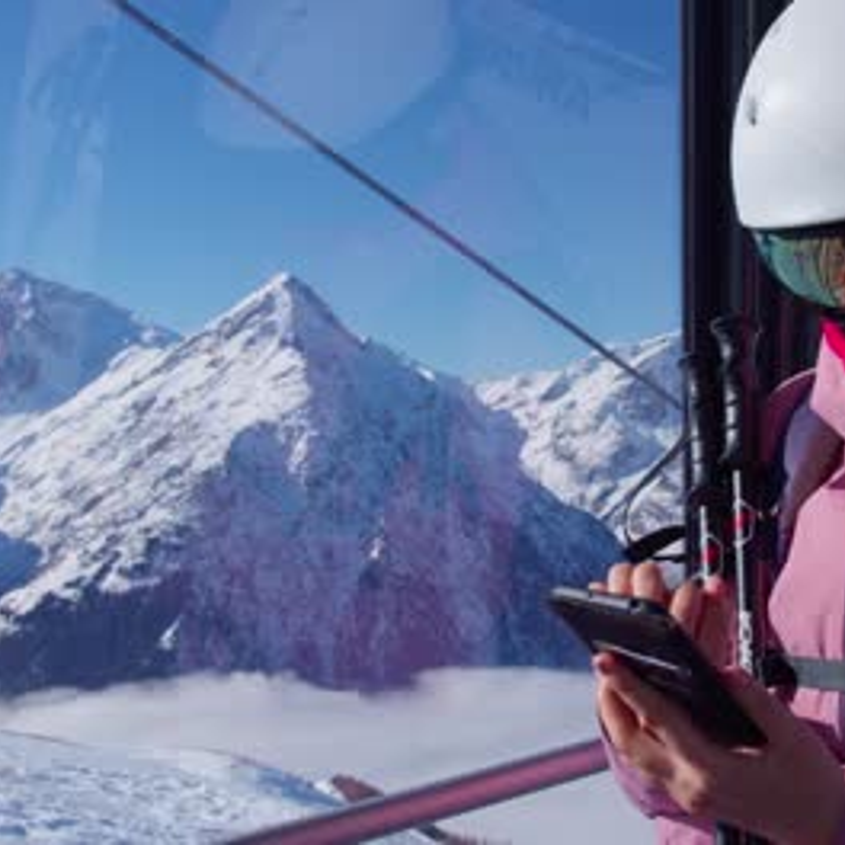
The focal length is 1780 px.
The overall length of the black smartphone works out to 6 in.
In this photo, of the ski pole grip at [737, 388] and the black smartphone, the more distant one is the ski pole grip.
